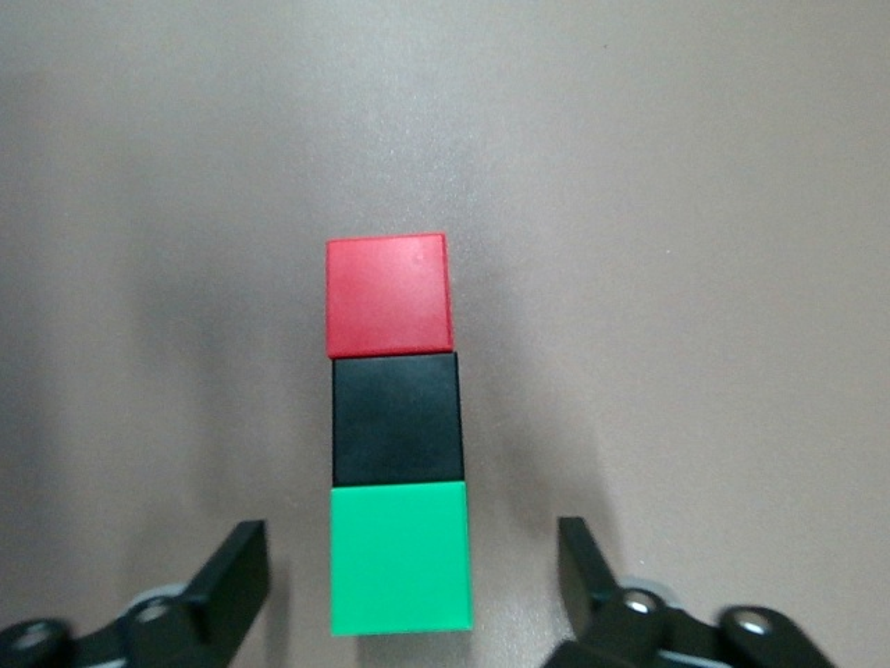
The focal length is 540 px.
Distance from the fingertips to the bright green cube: 39 millimetres.
